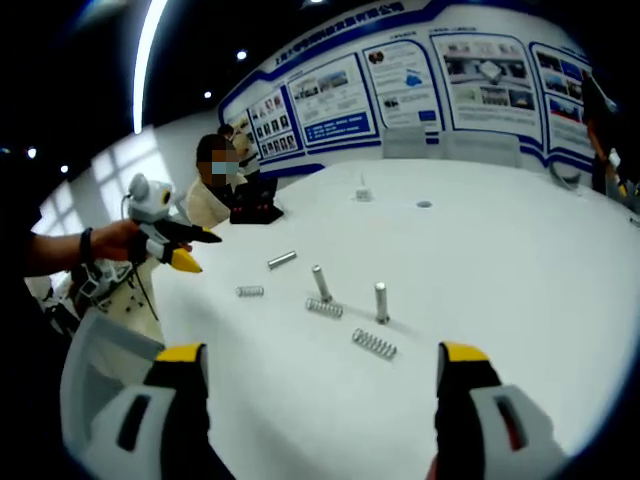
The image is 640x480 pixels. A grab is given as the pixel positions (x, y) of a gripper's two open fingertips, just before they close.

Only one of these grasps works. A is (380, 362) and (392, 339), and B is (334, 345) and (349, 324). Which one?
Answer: A

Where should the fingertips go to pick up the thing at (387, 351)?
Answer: [[345, 334], [406, 356]]

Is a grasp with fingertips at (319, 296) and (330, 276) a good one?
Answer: Yes

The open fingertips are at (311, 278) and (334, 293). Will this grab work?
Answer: Yes

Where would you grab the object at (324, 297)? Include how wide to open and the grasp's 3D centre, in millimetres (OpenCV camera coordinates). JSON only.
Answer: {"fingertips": [[302, 288], [337, 293]], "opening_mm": 53, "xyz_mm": [-6, 56, 269]}

